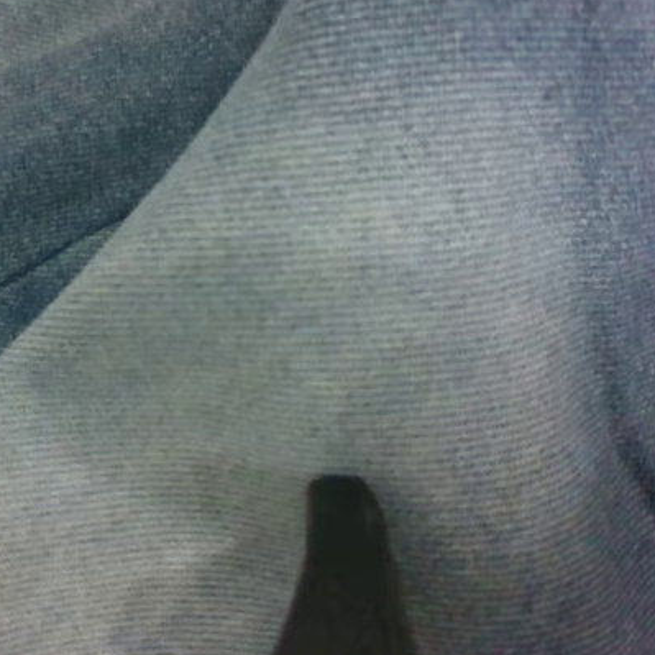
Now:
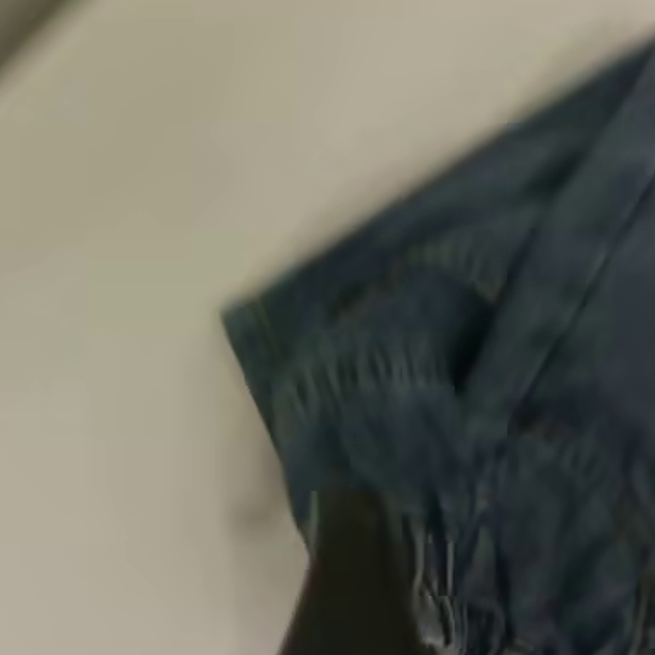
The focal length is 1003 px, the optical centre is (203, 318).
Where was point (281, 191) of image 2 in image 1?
out of view
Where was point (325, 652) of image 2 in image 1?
on the gripper
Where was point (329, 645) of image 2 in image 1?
on the gripper
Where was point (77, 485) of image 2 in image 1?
out of view
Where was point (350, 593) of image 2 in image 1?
on the gripper
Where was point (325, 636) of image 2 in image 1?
on the gripper
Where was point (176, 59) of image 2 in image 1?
out of view
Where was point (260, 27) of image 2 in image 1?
out of view
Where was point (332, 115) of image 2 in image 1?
out of view
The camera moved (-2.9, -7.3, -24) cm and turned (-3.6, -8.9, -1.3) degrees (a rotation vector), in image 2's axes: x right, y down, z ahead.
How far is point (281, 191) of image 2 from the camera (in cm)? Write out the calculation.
Same point in image 1: out of view, so can't triangulate
Depth by eye ≈ 40.4 cm
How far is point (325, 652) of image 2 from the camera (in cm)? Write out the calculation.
Same point in image 1: it moves with the camera, so can't triangulate
Depth by eye ≈ 8.7 cm
